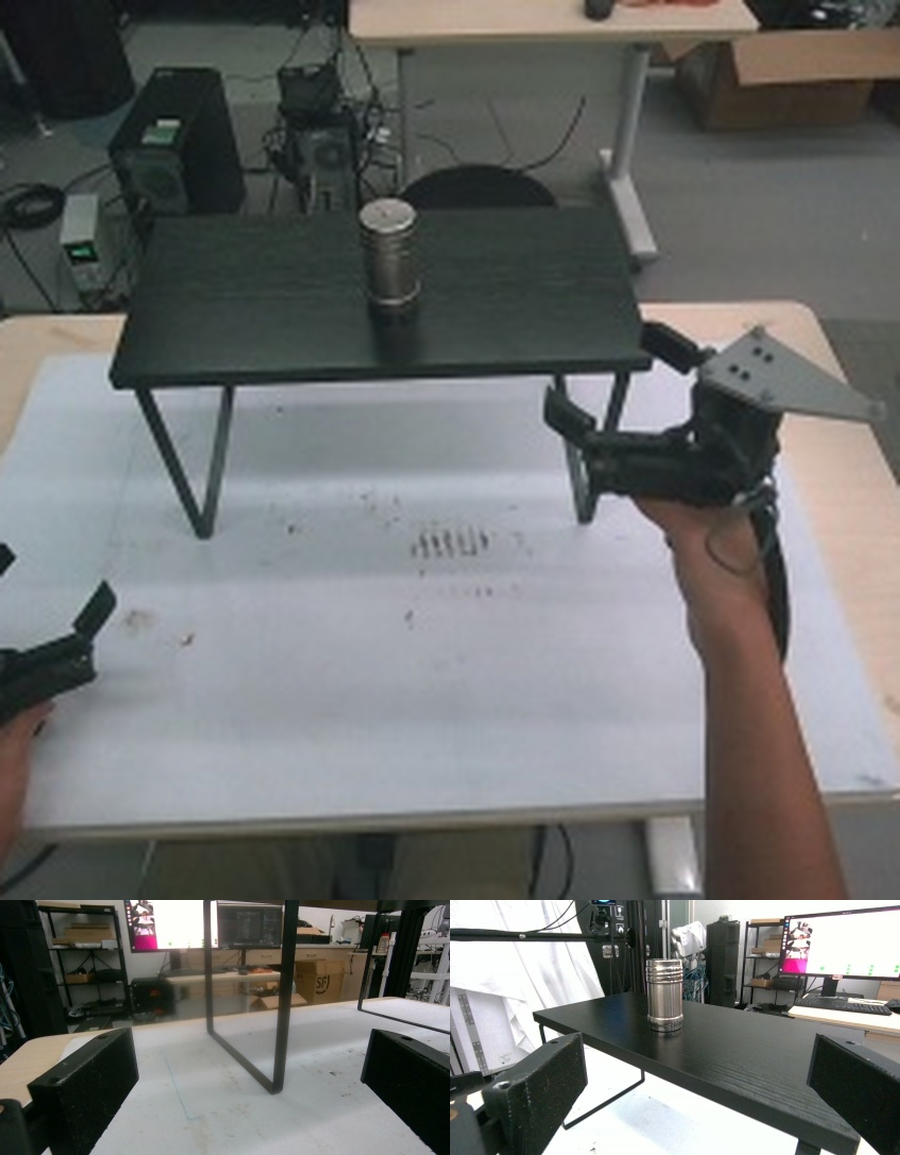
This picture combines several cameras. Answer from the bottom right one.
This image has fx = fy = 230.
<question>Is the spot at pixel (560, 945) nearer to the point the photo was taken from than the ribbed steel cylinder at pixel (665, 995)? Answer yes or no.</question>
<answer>No.</answer>
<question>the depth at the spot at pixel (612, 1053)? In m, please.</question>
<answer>Roughly 0.238 m.</answer>
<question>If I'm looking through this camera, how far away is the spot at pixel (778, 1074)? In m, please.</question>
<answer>Roughly 0.177 m.</answer>
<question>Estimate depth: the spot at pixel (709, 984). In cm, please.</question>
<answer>Roughly 254.5 cm.</answer>
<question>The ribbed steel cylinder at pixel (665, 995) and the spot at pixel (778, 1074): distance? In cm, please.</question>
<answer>Roughly 13.6 cm.</answer>
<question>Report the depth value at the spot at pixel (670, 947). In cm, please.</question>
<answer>Roughly 274.0 cm.</answer>
